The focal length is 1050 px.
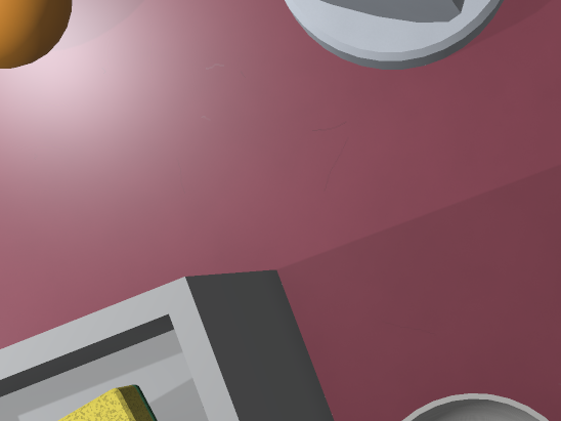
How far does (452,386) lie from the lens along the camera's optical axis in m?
0.597

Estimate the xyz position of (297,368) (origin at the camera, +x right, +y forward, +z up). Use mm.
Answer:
(9, 556, -84)

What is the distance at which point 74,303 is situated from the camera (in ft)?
2.079

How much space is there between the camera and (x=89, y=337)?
0.403 m

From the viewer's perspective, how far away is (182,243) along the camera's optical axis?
62.5 centimetres

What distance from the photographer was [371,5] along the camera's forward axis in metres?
0.501

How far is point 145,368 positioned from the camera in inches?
24.49

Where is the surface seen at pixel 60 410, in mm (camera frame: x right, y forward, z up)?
(-131, 629, -119)

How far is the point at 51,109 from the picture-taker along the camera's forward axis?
641 millimetres

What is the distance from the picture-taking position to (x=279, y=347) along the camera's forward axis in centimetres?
53.0

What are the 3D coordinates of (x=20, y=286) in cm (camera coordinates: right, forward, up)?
(-15.7, 63.9, -4.6)

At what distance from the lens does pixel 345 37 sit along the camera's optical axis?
58.0 cm
